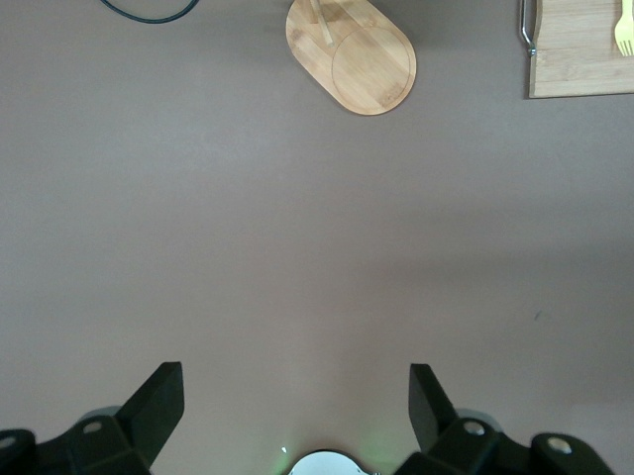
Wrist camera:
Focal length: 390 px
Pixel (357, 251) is 0.0 inches above the table.
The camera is 24.9 inches above the table.
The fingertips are 19.0 inches off the table.
